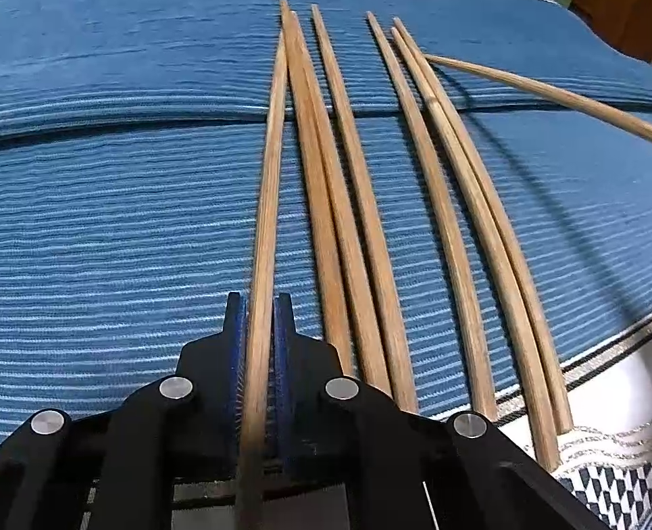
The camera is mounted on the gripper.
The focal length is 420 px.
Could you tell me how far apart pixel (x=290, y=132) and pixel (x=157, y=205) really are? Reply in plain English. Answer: That's roughly 6.8 cm.
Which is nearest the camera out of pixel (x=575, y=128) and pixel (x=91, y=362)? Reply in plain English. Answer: Pixel (x=91, y=362), I think.
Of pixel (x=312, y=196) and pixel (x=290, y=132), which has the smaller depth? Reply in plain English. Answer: Going with pixel (x=312, y=196).
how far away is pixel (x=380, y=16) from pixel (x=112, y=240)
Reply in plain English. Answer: I'd say 22.2 cm.
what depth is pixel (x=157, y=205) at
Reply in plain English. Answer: Around 14.4 cm.
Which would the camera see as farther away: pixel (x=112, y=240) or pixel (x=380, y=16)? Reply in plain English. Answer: Pixel (x=380, y=16) is deeper.
